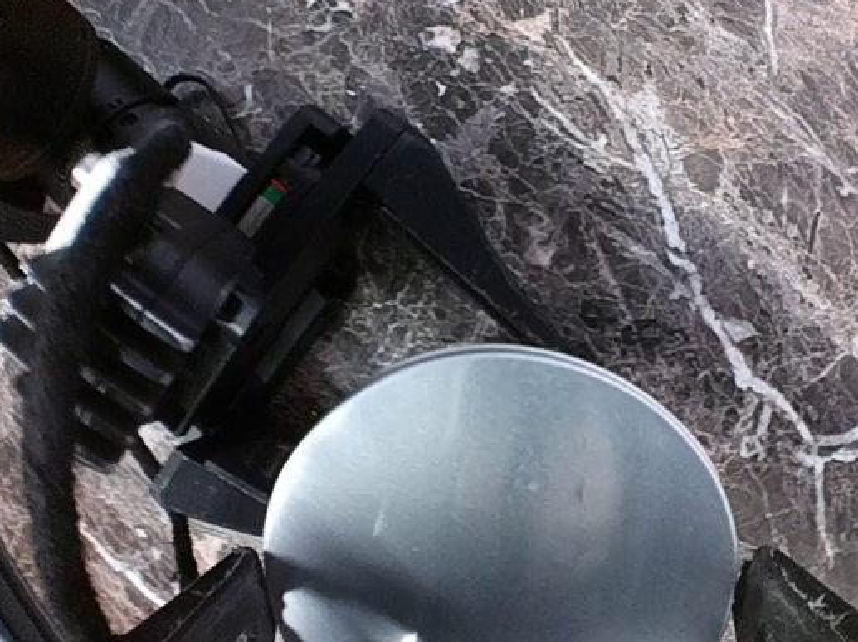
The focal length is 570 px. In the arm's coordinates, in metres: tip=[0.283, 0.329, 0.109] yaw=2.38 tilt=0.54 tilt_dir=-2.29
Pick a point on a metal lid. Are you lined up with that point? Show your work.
Metal lid: at (502, 523)
Spot straight below the gripper: (504, 588)
Offset right in the image ≈ 0.000 m
Offset up in the image ≈ 0.014 m
Image right, in the arm's axes = (cos(yaw), sin(yaw)) = (cos(2.38), sin(2.38)) = (-0.724, 0.690)
Image up, in the arm's axes = (-sin(yaw), cos(yaw)) = (-0.690, -0.724)
Move = offset right × image right + offset up × image up = 0.000 × (-0.724, 0.690) + 0.014 × (-0.690, -0.724) = (-0.010, -0.010) m
New position = tip + move = (0.283, 0.329) + (-0.010, -0.010) = (0.273, 0.319) m
Distance to move = √((-0.010)² + (-0.010)²) = 0.014 m
Lined up (within 0.02 m)? 0.014 < 0.02, so yes
